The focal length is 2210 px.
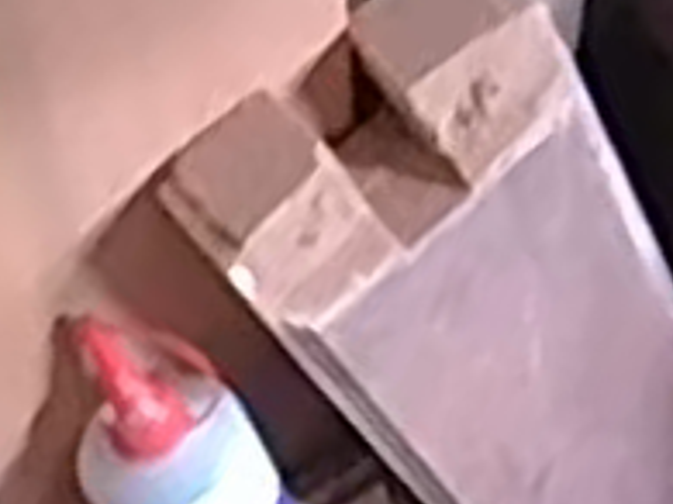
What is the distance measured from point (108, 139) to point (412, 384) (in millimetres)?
173

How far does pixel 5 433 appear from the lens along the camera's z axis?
84.7 cm

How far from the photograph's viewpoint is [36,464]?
0.892 m

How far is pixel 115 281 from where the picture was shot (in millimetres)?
816

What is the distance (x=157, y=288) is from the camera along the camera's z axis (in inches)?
32.63

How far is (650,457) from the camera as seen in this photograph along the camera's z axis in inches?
40.66

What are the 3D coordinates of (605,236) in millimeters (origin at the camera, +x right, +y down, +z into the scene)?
(107, -6, 873)

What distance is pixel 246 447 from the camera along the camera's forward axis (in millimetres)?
865

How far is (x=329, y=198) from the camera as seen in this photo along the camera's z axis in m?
0.775

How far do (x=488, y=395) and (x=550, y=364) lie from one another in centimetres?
3.4

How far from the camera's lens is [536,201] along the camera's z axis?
0.824 m

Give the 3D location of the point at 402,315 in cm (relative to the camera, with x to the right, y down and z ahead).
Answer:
(2.4, 2.4, 82.4)

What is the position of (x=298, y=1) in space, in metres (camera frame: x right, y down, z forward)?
(-0.012, -0.084, 0.752)

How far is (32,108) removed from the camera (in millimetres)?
728

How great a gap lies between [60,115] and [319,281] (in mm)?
111
